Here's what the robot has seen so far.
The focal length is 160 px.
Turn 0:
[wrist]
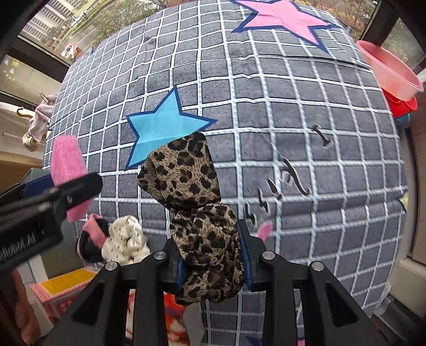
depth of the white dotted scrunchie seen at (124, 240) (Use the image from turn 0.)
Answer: Depth: 17.6 cm.
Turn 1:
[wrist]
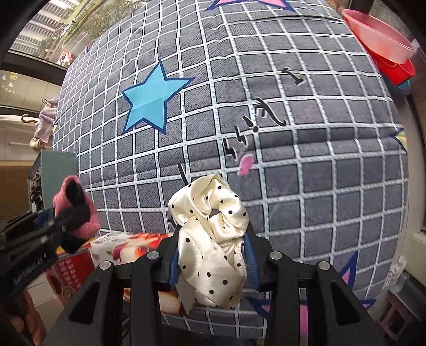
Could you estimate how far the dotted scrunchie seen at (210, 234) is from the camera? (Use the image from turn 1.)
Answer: 9.6 cm or so.
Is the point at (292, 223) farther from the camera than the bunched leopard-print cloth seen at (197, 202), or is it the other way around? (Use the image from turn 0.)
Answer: Farther: the point at (292, 223)
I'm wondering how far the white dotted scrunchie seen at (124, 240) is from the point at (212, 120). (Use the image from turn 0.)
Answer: Just about 18.6 cm.
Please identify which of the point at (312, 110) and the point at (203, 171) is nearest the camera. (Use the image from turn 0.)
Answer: The point at (203, 171) is nearer the lens.
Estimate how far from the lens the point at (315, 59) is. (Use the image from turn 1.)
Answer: 14.3 cm, roughly.
